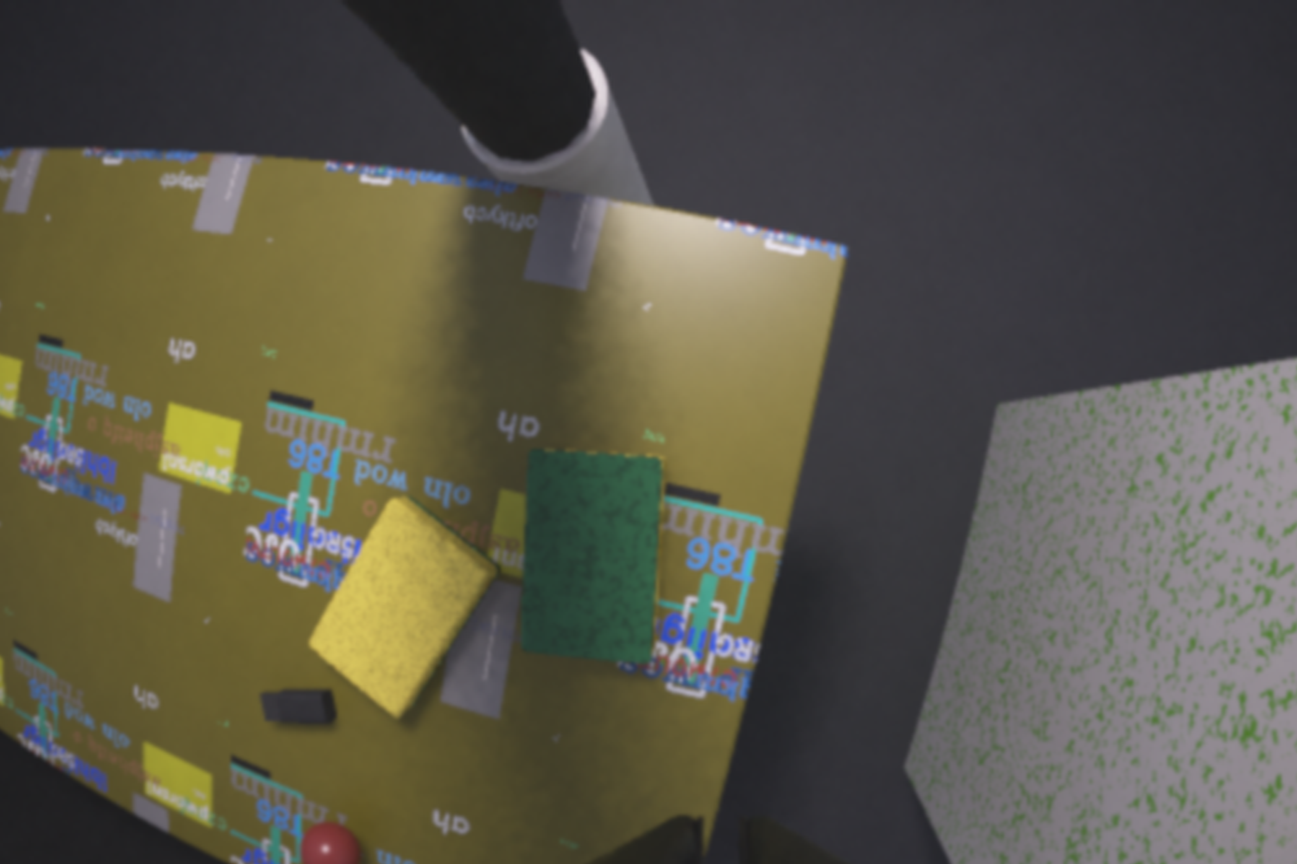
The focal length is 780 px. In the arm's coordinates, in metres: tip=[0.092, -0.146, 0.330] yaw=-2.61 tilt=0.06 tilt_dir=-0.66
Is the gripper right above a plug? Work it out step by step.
Plug: pixel (299, 707)
Spot straight below the gripper: (736, 566)
Gap right in the image ~ -0.276 m
Gap up in the image ~ -0.099 m
Image right, in the arm's axes = (cos(yaw), sin(yaw)) = (cos(-2.61), sin(-2.61)) = (-0.862, -0.507)
Image up, in the arm's axes = (-sin(yaw), cos(yaw)) = (0.507, -0.862)
Move = gap right * image right + gap up * image up = -0.276 * (-0.862, -0.507) + (-0.099) * (0.507, -0.862) = (0.188, 0.225) m
Target = tip + move = (0.092, -0.146) + (0.188, 0.225) = (0.280, 0.079) m
Distance to move = sqrt(0.188**2 + 0.225**2) = 0.293 m
Lined up (within 0.02 m)? 0.293 >= 0.02, so no
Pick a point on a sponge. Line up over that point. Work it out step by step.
Sponge: pixel (592, 553)
Spot straight below the gripper: (736, 566)
Gap right in the image ~ -0.077 m
Gap up in the image ~ 0.009 m
Image right, in the arm's axes = (cos(yaw), sin(yaw)) = (cos(-2.61), sin(-2.61)) = (-0.862, -0.507)
Image up, in the arm's axes = (-sin(yaw), cos(yaw)) = (0.507, -0.862)
Move = gap right * image right + gap up * image up = -0.077 * (-0.862, -0.507) + 0.009 * (0.507, -0.862) = (0.071, 0.031) m
Target = tip + move = (0.092, -0.146) + (0.071, 0.031) = (0.163, -0.115) m
Distance to move = sqrt(0.071**2 + 0.031**2) = 0.077 m
Lined up before the move (within 0.02 m)? 0.077 >= 0.02, so no
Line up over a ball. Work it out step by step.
Ball: pixel (330, 852)
Spot straight below the gripper: (736, 566)
Gap right in the image ~ -0.255 m
Gap up in the image ~ -0.190 m
Image right, in the arm's axes = (cos(yaw), sin(yaw)) = (cos(-2.61), sin(-2.61)) = (-0.862, -0.507)
Image up, in the arm's axes = (-sin(yaw), cos(yaw)) = (0.507, -0.862)
Move = gap right * image right + gap up * image up = -0.255 * (-0.862, -0.507) + (-0.190) * (0.507, -0.862) = (0.123, 0.293) m
Target = tip + move = (0.092, -0.146) + (0.123, 0.293) = (0.215, 0.147) m
Distance to move = sqrt(0.123**2 + 0.293**2) = 0.318 m
Lined up before the move (within 0.02 m)? 0.318 >= 0.02, so no
